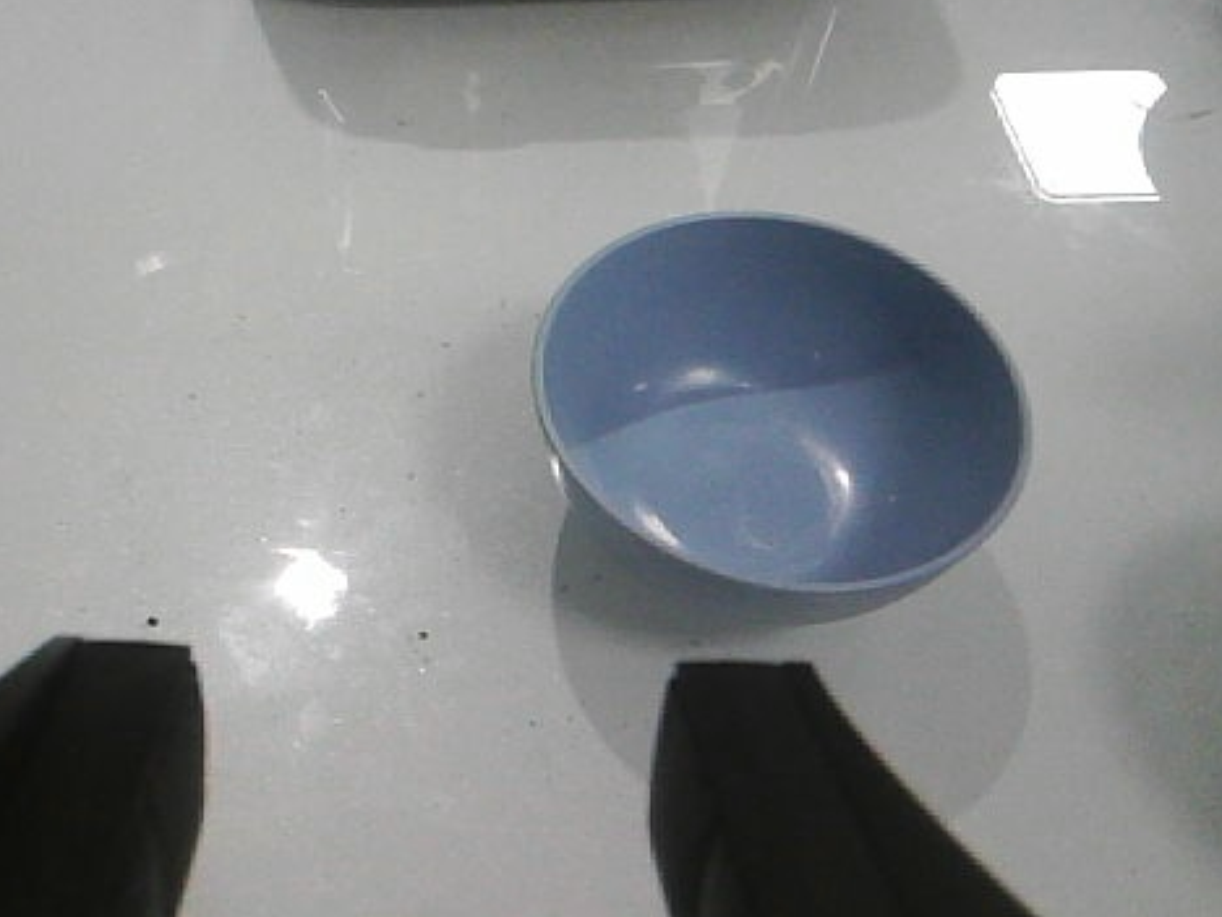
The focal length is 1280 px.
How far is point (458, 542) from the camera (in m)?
0.39
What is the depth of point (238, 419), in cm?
41.4
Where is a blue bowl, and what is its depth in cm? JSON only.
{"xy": [766, 395], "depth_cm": 41.3}
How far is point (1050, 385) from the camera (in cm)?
42.8
